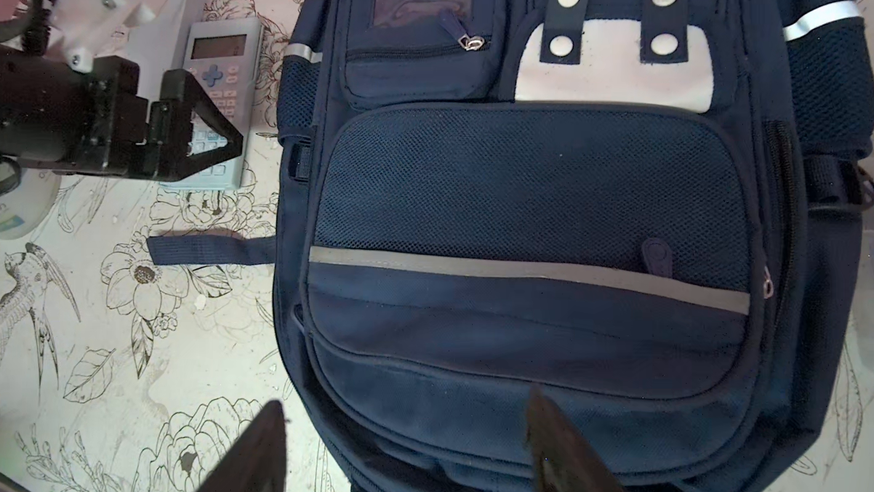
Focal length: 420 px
Operator: If the robot was trying to centre the pale blue-grey calculator, did its aim overshoot to the right?
Robot: Yes.
Operator: After flipping this image so left swaps with right, is the pale blue-grey calculator on the left or right?
Robot: Right.
